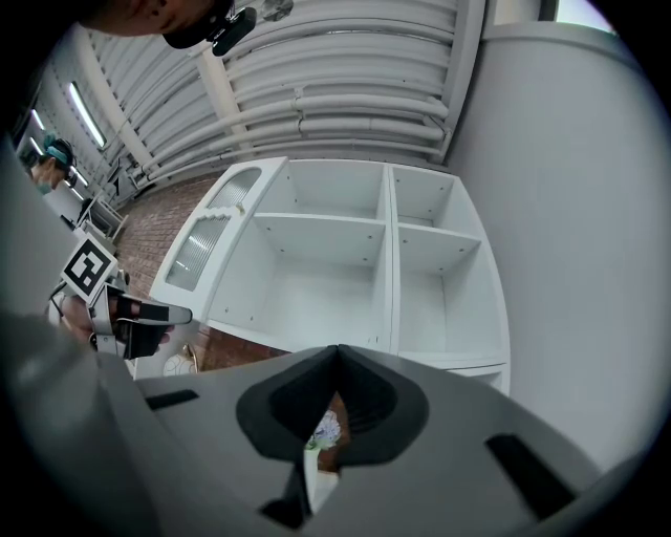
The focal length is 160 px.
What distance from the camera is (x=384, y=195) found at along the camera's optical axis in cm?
47.9

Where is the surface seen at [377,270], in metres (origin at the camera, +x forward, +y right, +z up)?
(0.450, 0.115, -0.003)

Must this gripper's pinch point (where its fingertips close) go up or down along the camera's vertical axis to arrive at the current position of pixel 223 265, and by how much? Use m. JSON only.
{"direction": "up", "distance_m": 0.061}

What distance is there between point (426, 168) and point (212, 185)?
1.87m

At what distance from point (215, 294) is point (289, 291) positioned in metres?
0.28

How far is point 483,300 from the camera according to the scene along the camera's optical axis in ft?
1.08

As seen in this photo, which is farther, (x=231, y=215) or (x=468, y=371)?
(x=231, y=215)

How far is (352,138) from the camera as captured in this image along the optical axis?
960 millimetres

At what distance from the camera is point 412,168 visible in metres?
0.51

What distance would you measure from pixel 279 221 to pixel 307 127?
95.7 cm

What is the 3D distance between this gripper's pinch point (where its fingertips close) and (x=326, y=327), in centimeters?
43.4

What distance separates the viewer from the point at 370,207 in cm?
71.7

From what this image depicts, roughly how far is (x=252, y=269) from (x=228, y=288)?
0.11 m

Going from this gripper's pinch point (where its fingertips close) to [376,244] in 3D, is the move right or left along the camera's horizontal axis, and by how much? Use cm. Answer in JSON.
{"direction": "right", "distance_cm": 12.5}

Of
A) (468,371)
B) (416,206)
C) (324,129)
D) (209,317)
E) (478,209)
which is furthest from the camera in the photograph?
(324,129)

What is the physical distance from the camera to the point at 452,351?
420mm

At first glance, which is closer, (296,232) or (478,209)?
(296,232)

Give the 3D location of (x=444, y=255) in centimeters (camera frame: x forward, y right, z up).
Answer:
(45.4, 34.0, 4.4)

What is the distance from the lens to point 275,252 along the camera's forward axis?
0.59 m

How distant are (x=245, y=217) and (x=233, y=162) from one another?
1.44 meters

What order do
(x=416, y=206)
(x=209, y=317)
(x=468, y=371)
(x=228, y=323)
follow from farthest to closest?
(x=416, y=206) > (x=228, y=323) > (x=209, y=317) > (x=468, y=371)

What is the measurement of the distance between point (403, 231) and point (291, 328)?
0.47 m

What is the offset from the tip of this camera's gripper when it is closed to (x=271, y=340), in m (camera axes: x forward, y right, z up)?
(0.172, -0.122, -0.085)

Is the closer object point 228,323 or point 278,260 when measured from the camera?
point 228,323

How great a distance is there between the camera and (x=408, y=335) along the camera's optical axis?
1.618 ft

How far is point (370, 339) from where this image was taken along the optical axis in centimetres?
41.9

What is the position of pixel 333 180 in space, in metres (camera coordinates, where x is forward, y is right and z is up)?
(0.623, -0.017, 0.375)
